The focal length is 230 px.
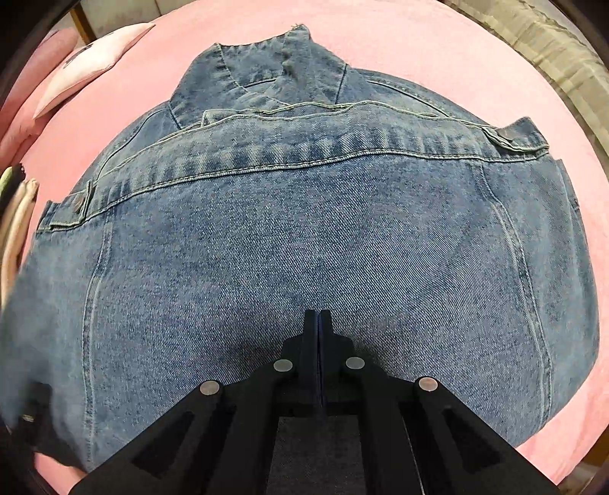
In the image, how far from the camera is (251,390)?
0.215 feet

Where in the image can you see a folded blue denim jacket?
(304, 236)

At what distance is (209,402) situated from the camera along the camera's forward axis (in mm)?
60

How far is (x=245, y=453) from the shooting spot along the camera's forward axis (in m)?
0.042

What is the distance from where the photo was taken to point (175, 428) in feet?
0.161

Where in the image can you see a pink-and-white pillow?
(88, 64)

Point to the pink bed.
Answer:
(475, 64)

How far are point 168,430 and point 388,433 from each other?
0.063 m

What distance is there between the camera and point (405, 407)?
0.206ft

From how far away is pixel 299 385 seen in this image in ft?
0.238

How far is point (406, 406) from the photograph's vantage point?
0.063 m

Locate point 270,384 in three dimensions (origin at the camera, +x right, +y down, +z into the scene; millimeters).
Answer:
(-12, 41, 69)

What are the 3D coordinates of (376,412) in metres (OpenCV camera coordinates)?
(0.021, 0.045, 0.055)

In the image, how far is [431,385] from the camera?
6.4 centimetres
